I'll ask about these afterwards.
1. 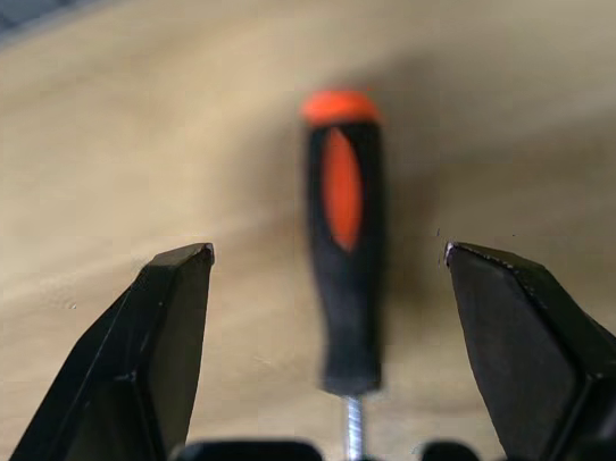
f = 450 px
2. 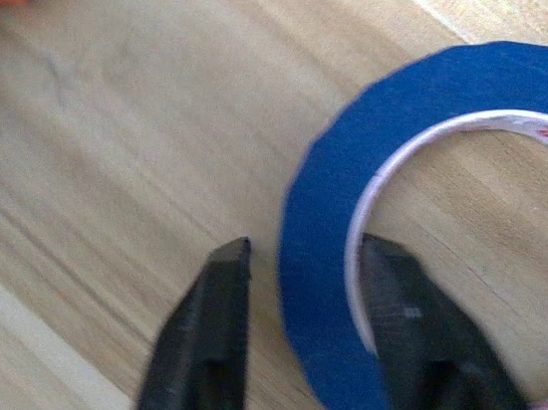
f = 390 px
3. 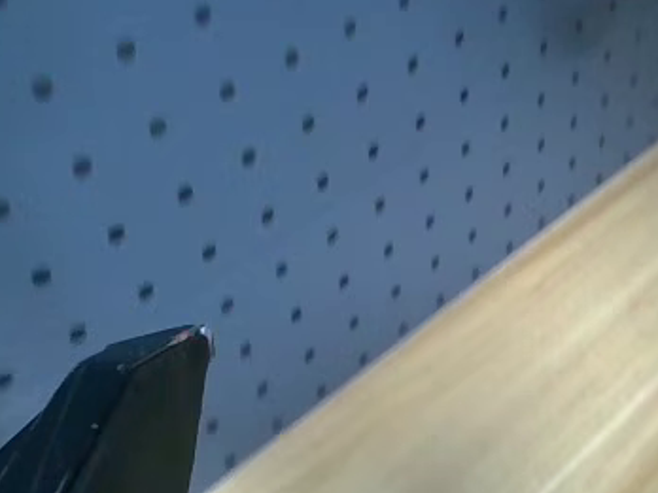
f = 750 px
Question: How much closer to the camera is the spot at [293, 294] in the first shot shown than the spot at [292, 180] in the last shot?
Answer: 4.7 inches

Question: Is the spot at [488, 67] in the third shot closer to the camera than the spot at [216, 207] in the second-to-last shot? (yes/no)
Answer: No

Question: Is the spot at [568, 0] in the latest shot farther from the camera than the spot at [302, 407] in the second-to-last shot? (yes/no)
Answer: Yes

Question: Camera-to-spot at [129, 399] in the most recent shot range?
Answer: About 3.1 inches

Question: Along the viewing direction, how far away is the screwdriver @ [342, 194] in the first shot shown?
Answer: About 5.0 inches

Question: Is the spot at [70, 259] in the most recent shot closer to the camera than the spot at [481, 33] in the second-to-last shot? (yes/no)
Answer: No

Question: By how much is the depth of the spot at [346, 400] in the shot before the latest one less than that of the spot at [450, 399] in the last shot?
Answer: 8.2 inches

